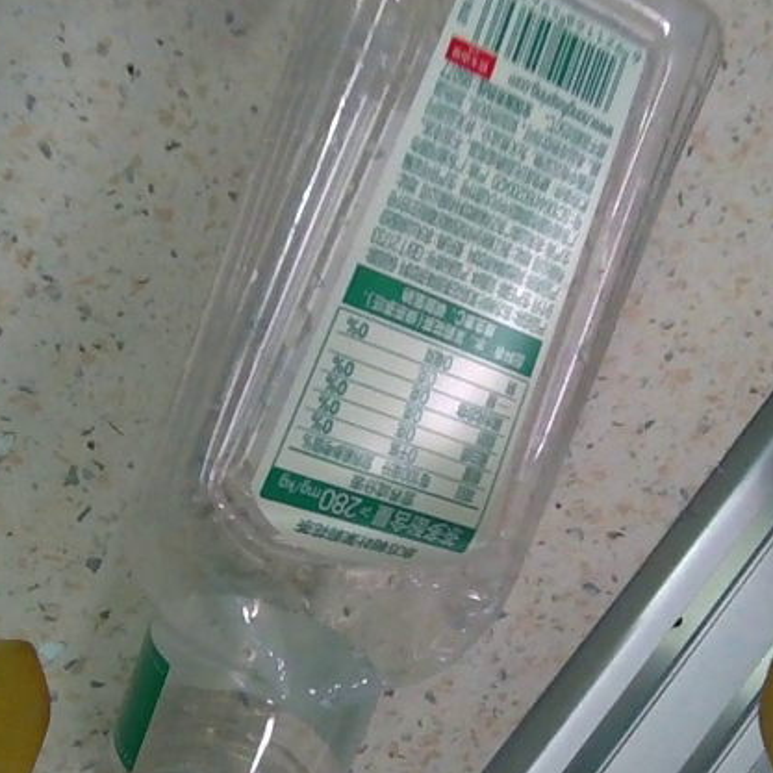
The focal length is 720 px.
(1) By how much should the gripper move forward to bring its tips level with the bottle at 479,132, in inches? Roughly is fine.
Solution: 1 inch.
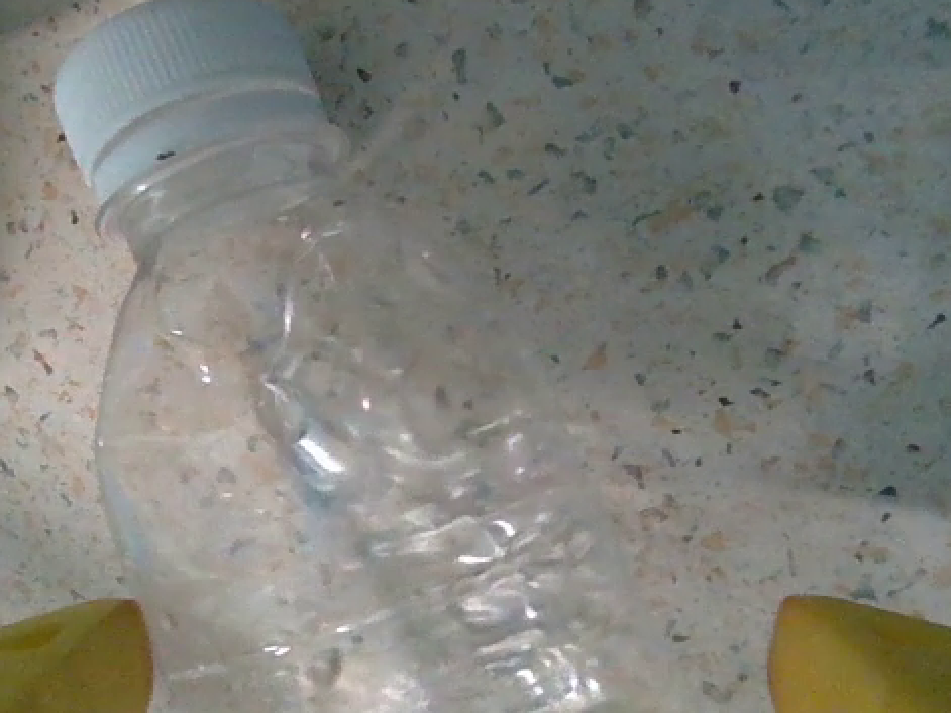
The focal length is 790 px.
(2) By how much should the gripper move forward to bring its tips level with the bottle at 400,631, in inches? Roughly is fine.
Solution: 1 inch.
